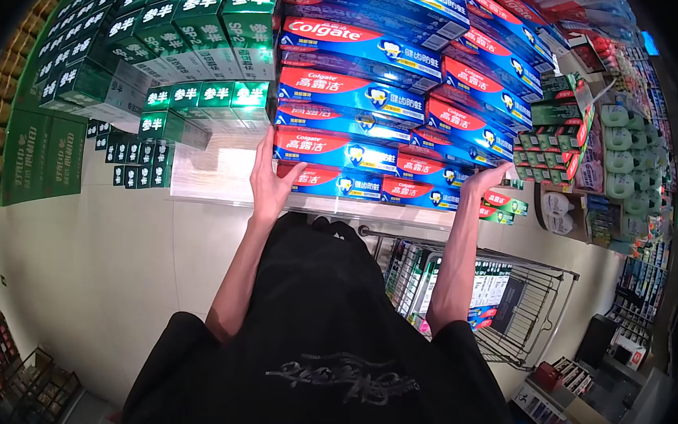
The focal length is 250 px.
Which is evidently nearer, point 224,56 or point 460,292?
point 224,56

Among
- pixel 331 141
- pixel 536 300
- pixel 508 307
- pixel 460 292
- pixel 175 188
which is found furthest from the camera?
pixel 508 307

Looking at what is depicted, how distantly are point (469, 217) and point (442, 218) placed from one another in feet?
0.735

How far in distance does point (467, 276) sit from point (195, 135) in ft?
1.966

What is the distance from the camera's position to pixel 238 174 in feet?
1.786

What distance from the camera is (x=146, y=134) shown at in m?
0.282

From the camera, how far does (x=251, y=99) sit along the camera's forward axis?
0.319 metres

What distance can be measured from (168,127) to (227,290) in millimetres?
290

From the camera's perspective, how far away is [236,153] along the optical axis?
1.783 ft

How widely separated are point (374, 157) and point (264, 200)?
0.221m

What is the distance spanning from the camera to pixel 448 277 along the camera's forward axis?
0.404 meters

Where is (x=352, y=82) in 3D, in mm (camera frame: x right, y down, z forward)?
(22, -203, 347)

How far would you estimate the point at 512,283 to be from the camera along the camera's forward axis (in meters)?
0.973

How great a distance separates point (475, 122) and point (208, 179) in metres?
0.594

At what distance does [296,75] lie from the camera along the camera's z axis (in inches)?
12.98

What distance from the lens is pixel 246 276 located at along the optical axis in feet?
1.254

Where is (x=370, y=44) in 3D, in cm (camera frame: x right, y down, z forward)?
(4.5, -23.7, 28.6)

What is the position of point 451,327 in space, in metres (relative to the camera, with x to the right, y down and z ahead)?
(0.171, 0.170, 0.314)

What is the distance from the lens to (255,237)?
15.56 inches

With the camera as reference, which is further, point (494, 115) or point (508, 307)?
point (508, 307)

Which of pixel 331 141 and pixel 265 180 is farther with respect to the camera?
pixel 331 141

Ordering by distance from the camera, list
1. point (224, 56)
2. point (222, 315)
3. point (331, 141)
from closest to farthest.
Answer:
point (224, 56)
point (222, 315)
point (331, 141)

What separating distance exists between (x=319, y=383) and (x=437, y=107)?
44.4 cm
